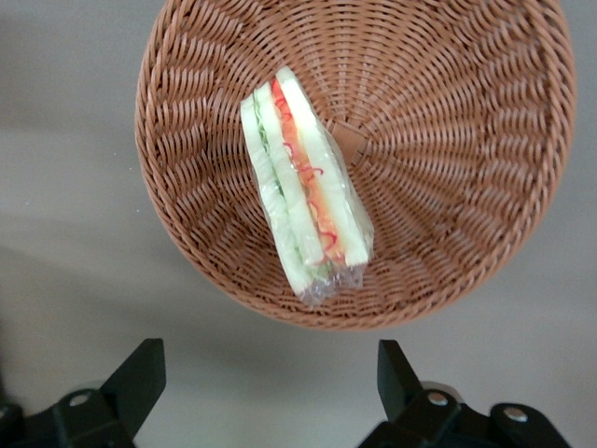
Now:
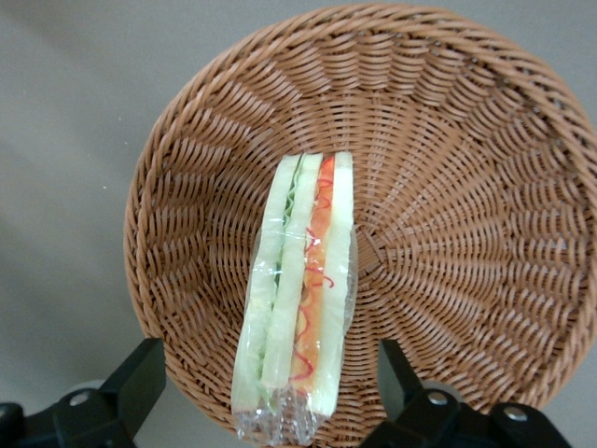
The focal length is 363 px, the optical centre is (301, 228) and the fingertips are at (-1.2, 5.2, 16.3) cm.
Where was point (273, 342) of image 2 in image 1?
[299, 233]
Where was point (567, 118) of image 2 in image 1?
out of view
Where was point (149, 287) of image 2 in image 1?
[208, 258]
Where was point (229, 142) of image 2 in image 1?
[197, 119]
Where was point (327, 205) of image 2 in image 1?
[289, 117]
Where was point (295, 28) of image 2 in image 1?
out of view
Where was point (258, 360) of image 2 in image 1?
[295, 252]
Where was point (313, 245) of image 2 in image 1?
[293, 151]
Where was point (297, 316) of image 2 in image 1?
[309, 209]
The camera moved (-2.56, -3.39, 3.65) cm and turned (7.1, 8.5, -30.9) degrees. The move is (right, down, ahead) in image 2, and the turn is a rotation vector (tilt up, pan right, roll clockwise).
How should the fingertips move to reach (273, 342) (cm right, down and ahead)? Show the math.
Match in image 1: (299, 233)
Lens distortion: small
With the camera's turn undone = (299, 233) rotated by (-7.1, -8.5, 30.9) degrees = (233, 260)
Shift in y = 260 - 342 = -82 px
Pixels from centre = 260 - 228 = 32 px
Depth = (focal length * move down - pixels from centre * move ahead) / shift = (363 * (-3.39) - 32 * 3.65) / (-82) = (-1230.57 - 116.8) / (-82) = -1347.37 / (-82) = 16.4 cm
Right of the camera = (x - centre x) * depth / focal length = (273 - 301) * 16.4 / 363 = -1.3 cm
Down from the camera = (y - centre y) * depth / focal length = (342 - 228) * 16.4 / 363 = 5.2 cm
Offset = (right, down, depth) - fingertips = (-1.3, 5.2, 16.4) - (-1.2, 5.2, 16.3) = (-0.1, 0.0, 0.1) cm
Between the fingers? yes
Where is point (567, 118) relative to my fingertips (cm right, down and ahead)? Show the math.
Match in image 1: out of view, so can't triangulate
Estimated depth ≈ 19.0 cm
Right of the camera ≈ 14.1 cm
Down from the camera ≈ -5.9 cm
Offset = (right, down, depth) - fingertips = (14.1, -5.9, 19.0) - (-1.2, 5.2, 16.3) = (15.3, -11.1, 2.7) cm
Between the fingers? no
